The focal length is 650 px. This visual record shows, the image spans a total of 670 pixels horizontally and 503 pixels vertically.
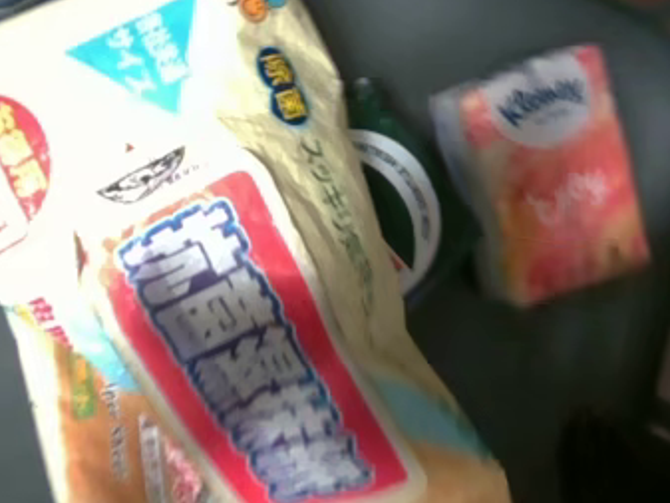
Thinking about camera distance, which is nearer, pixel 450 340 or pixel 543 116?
pixel 543 116

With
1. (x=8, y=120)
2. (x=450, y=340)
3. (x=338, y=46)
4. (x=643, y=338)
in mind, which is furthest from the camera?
(x=643, y=338)

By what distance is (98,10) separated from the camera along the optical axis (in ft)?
0.45

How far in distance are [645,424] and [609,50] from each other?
13.5 cm

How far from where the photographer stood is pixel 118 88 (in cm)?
13.9

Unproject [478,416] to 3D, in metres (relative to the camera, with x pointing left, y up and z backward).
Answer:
(-0.050, -0.059, -0.244)

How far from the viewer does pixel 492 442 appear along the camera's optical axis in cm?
24.7

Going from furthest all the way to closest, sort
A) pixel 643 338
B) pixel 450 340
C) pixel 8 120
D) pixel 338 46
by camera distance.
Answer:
1. pixel 643 338
2. pixel 450 340
3. pixel 338 46
4. pixel 8 120

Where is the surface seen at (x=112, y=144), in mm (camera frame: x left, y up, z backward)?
(50, 24, -140)

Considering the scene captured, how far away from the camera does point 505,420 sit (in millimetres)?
247

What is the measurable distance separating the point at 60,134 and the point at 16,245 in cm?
2.8

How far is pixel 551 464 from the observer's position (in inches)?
10.04

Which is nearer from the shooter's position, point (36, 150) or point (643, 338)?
point (36, 150)

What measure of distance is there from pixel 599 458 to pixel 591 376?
17.6 centimetres

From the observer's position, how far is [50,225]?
0.461 feet

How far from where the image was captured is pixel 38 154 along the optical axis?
0.14 m

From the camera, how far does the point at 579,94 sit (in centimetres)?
21.8

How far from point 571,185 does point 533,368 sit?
0.225ft

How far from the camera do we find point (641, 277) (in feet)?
0.83

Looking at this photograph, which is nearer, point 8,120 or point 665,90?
point 8,120

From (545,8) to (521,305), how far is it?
0.341 feet

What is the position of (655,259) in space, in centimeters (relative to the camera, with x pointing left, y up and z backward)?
(-11.5, -0.2, -25.4)
